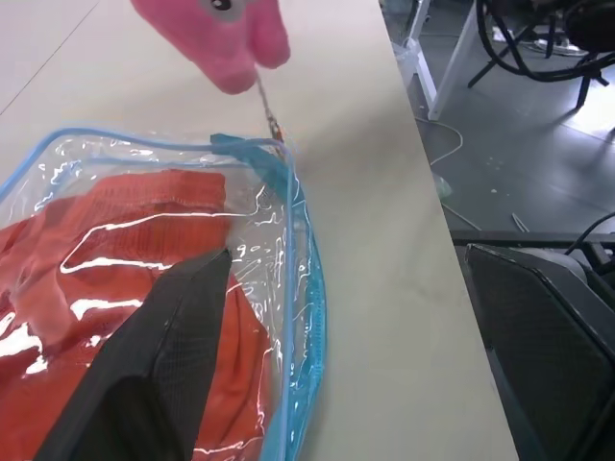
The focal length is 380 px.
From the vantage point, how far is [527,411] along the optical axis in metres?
0.07

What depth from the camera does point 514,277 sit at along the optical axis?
0.263ft

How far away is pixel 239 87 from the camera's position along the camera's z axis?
19.0cm

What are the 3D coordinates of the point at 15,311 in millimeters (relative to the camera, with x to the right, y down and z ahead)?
(-153, 42, 196)

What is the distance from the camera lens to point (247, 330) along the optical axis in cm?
19.7

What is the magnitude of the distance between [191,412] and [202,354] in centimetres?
1.1

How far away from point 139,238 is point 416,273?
0.588 feet

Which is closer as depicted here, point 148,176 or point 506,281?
point 506,281

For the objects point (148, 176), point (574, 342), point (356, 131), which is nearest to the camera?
point (574, 342)

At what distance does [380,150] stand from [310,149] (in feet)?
0.20

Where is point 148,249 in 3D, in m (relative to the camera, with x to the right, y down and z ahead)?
(-0.095, 0.010, 0.225)

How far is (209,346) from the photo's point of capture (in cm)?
8.0

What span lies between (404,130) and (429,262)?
0.15 m

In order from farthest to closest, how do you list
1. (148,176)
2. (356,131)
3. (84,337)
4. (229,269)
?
(356,131), (148,176), (84,337), (229,269)

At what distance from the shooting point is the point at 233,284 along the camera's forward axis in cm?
22.3

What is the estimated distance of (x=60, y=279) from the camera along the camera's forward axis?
0.675 ft

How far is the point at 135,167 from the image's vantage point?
0.29m

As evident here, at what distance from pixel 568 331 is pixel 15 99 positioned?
0.46 metres

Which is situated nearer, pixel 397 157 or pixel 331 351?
pixel 331 351

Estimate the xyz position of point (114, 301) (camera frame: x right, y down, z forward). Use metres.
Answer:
(-0.104, 0.037, 0.203)

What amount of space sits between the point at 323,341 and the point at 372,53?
0.37 metres

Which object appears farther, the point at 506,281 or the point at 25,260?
the point at 25,260

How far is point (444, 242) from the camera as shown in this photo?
0.28 m
